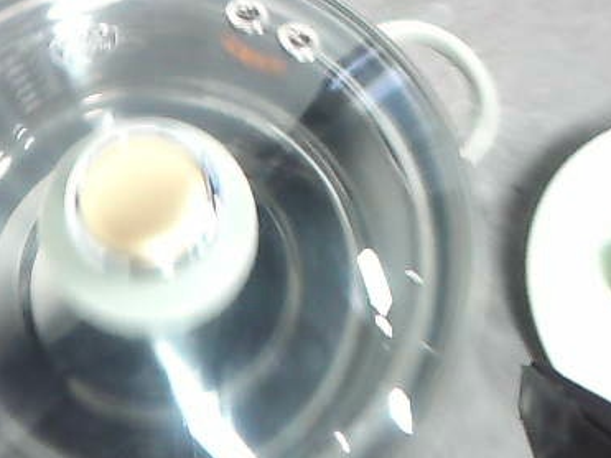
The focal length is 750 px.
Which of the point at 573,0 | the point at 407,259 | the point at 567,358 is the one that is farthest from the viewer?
the point at 573,0

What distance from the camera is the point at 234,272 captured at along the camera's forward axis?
242 mm

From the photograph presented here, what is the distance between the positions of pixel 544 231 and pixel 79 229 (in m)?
0.299

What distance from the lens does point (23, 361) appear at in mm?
349

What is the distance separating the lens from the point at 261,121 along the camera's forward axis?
1.153ft

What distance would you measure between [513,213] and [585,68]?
0.108 meters

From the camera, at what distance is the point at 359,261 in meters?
0.374

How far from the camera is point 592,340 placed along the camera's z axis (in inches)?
16.93

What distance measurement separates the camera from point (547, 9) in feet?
1.577

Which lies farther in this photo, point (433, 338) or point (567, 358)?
point (567, 358)

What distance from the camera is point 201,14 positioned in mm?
301

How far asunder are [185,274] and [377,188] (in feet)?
0.392

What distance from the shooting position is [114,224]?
0.708 ft

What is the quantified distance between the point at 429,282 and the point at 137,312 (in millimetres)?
115

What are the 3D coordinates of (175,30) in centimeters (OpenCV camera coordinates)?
(-5.5, -8.3, 30.9)

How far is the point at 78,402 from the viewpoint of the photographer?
13.73 inches

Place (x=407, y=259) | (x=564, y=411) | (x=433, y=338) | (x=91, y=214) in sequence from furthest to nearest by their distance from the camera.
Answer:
(x=407, y=259)
(x=433, y=338)
(x=91, y=214)
(x=564, y=411)

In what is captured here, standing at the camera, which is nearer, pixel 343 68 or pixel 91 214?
pixel 91 214

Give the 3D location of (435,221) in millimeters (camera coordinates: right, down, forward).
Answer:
(50, -3, 294)

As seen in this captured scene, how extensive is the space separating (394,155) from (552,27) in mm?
233

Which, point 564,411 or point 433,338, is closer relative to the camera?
point 564,411

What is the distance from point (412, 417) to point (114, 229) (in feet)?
0.422

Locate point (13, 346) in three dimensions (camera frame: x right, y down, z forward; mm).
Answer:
(-138, 56, 350)
